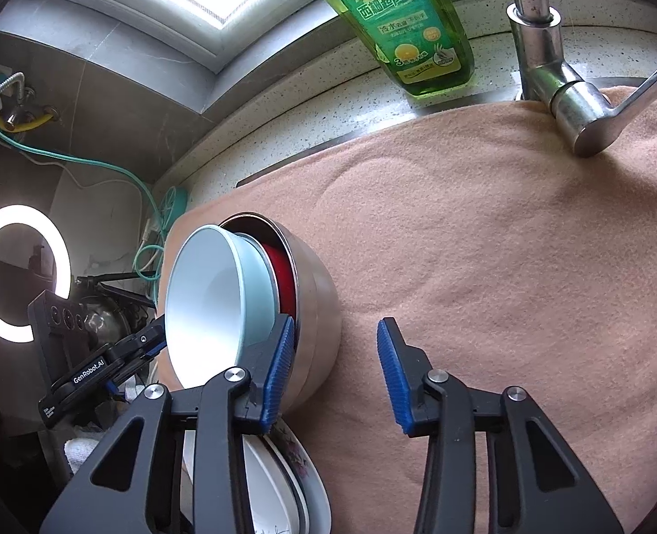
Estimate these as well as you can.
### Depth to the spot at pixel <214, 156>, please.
In camera coordinates, the spot at pixel <214, 156> has a depth of 47.0 cm.

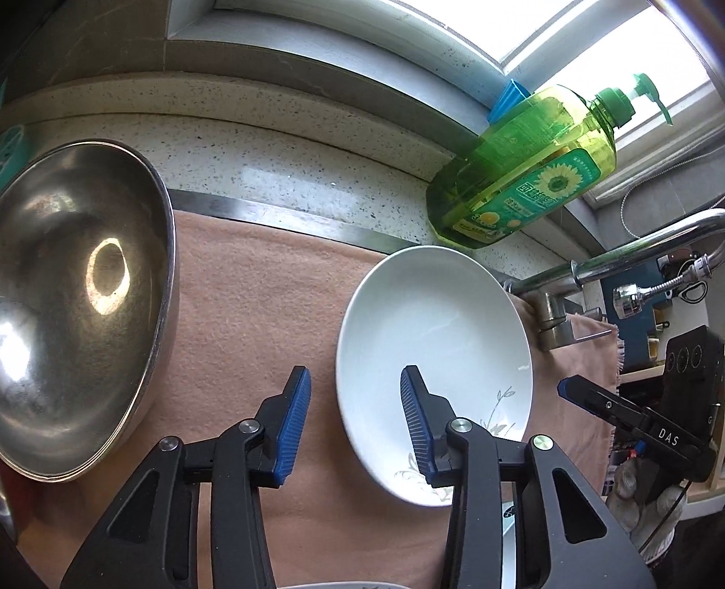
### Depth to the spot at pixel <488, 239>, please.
In camera coordinates, the spot at pixel <488, 239> has a depth of 27.5 cm.

